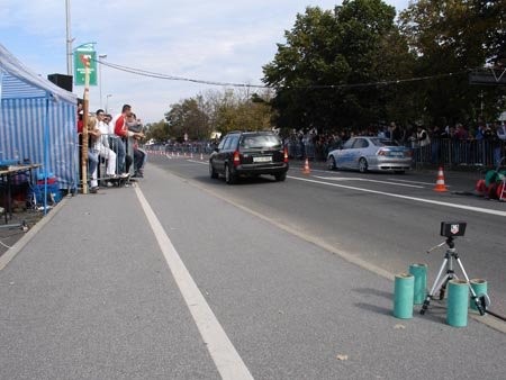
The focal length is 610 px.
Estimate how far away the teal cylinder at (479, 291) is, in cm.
501.6
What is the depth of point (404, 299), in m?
4.94
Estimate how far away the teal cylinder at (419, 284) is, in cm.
533.2
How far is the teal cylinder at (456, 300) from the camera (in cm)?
473.8
